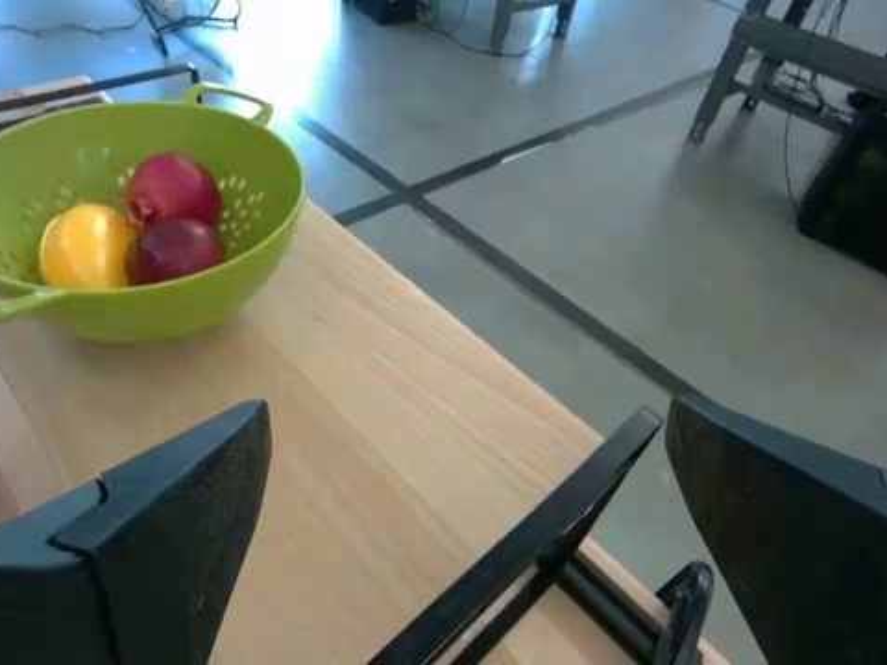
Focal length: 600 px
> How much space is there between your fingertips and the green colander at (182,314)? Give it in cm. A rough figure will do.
18 cm in a straight line.
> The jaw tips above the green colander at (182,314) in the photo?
No.
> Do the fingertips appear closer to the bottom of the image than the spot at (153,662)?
No.
